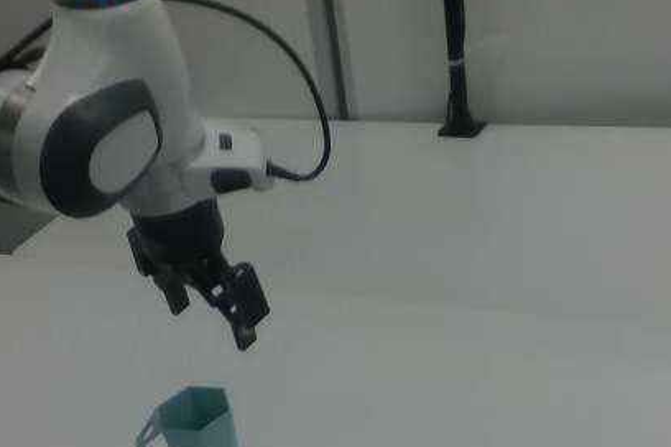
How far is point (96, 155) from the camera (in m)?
0.68
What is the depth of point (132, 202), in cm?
80.3
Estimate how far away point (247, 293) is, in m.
0.86
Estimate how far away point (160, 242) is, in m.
0.84
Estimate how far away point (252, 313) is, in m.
0.88
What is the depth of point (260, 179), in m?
0.80
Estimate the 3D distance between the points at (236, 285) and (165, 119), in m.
0.16
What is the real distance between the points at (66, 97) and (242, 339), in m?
0.31
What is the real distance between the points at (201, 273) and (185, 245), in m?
0.04
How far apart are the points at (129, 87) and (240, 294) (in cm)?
21.9
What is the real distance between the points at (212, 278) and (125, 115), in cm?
21.1
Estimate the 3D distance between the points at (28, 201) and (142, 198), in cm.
11.3
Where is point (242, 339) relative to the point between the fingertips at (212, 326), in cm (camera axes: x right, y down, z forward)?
3.1, 1.3, -4.0
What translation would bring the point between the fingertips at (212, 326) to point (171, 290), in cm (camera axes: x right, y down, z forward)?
-4.0, -3.5, 0.0
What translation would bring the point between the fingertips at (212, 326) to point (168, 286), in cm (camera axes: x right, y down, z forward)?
-4.2, -3.8, -0.5
